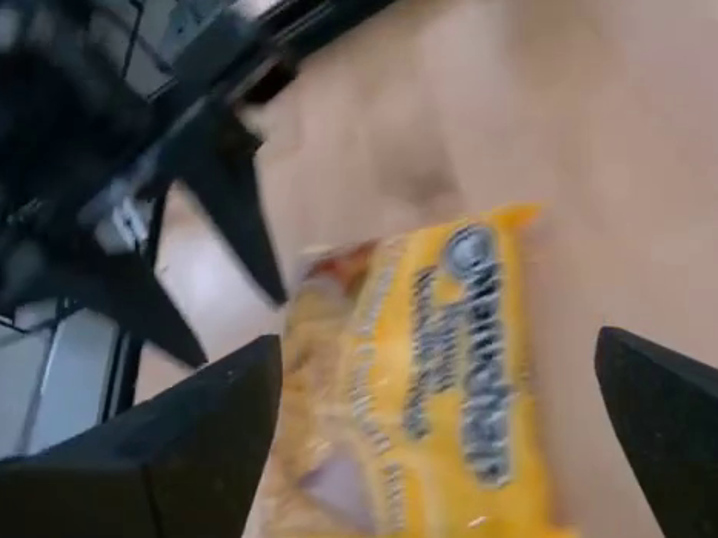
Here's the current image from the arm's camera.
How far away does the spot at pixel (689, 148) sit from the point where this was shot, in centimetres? ~19.7 centimetres.
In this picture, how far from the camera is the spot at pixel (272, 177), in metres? ~0.344 metres.
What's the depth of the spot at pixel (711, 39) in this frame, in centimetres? ~21.6 centimetres.
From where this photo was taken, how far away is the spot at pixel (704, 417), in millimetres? ~71 millimetres.
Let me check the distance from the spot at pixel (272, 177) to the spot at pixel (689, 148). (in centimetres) ~24.3 centimetres.
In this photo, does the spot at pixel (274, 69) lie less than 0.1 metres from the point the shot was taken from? No.
